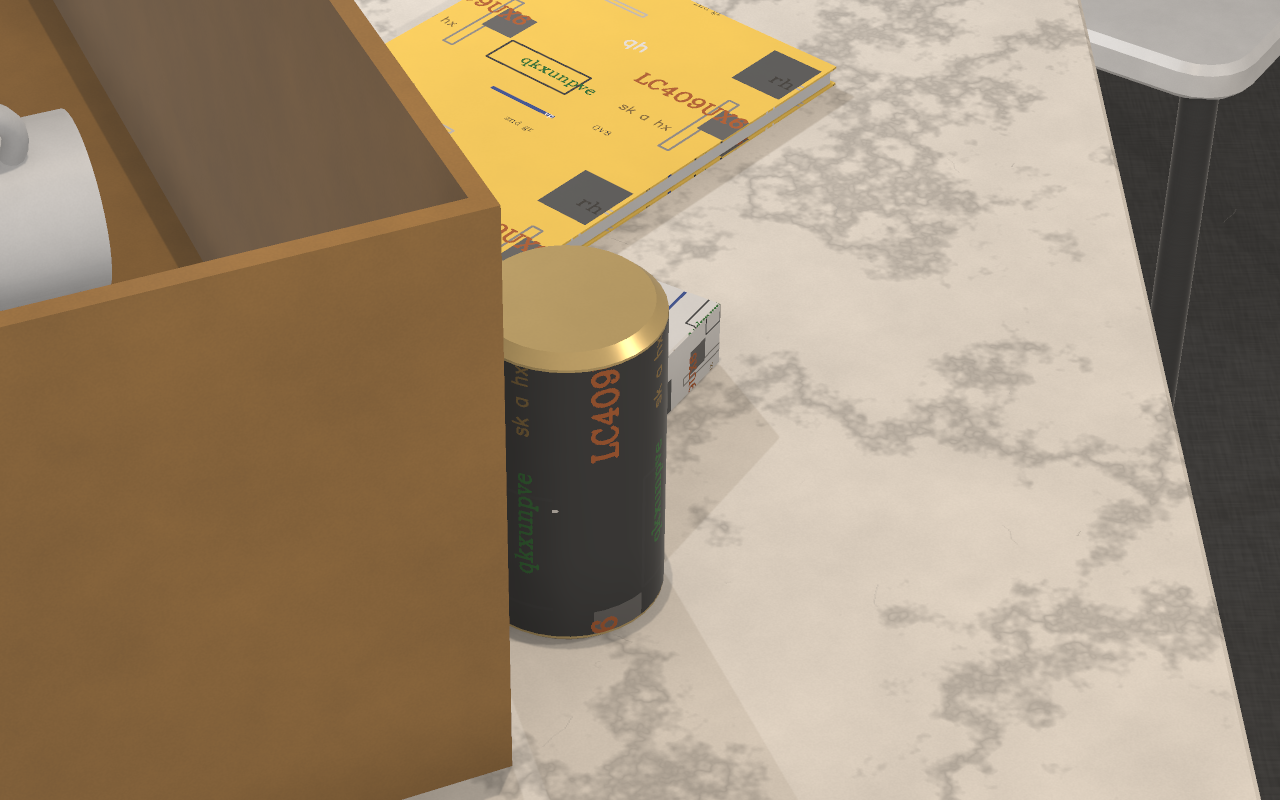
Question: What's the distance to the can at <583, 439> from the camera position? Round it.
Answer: The depth is 101 centimeters.

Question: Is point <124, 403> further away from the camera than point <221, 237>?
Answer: No

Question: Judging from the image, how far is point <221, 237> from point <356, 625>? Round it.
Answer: They're about 28 centimeters apart.

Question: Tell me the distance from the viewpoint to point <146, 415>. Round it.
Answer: Roughly 88 centimeters from the viewpoint.

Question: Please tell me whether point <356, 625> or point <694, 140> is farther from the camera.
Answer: Point <694, 140>, I'd say.

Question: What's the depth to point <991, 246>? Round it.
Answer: Approximately 125 centimeters.

